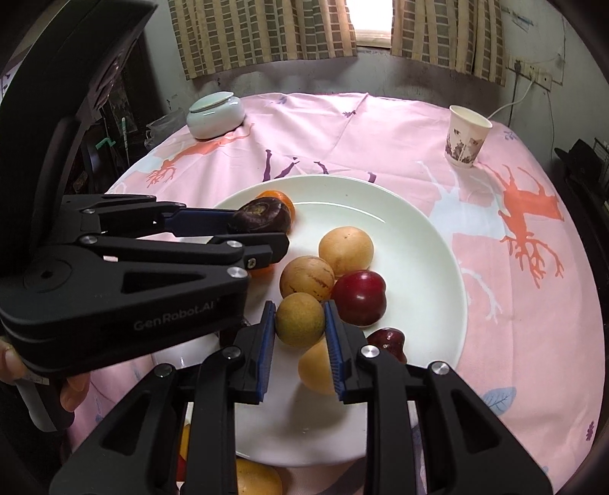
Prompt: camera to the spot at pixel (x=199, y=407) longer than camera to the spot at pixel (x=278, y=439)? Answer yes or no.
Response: No

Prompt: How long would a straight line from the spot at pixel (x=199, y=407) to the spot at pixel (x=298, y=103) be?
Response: 602 mm

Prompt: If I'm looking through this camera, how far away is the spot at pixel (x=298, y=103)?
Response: 497 mm

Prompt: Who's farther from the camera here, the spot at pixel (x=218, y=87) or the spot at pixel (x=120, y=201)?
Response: The spot at pixel (x=218, y=87)

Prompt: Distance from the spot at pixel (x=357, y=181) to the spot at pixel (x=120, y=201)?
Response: 207 mm

